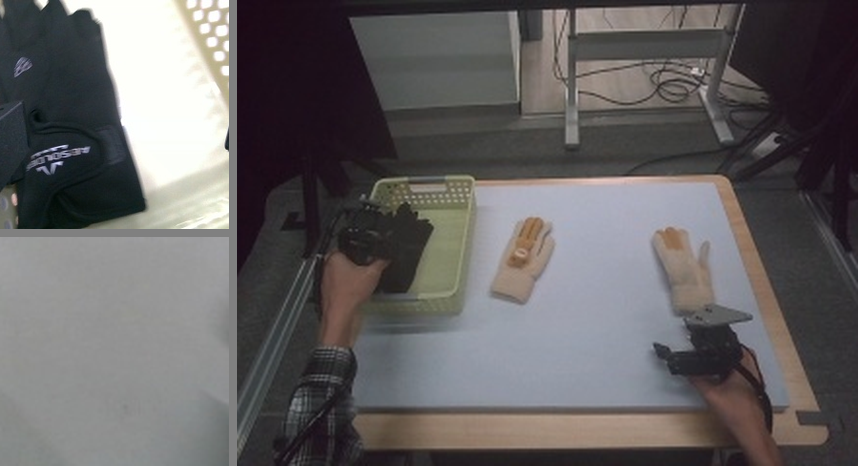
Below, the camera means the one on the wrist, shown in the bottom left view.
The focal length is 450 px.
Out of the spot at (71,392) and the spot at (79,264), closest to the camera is the spot at (71,392).
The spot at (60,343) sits 11.9 cm from the camera.
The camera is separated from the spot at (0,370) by 11.4 cm.
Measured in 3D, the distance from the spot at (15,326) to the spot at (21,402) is 2.3 cm.
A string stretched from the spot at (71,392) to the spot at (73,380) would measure 0.4 cm.
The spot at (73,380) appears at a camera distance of 11.4 cm.
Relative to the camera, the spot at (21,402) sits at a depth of 11.0 cm.
